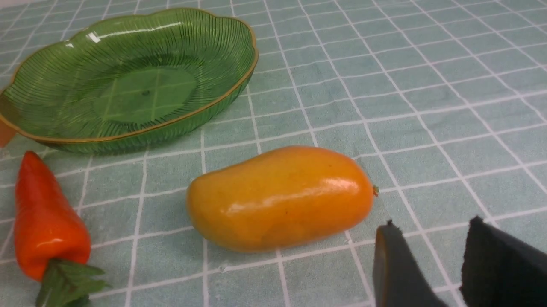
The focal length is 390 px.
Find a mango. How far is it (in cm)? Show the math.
Location: (274, 203)
Endpoints: (193, 224), (366, 175)
Size in the image = √((366 - 193)² + (224 - 175)²) = 180 px
Actual size ≈ 11.2 cm
Distance from the camera = focal length · actual size / size in the image = 390 · 11.2 / 180 = 24.3 cm
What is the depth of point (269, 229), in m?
0.228
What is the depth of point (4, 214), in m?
0.302
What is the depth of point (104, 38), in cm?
45.6
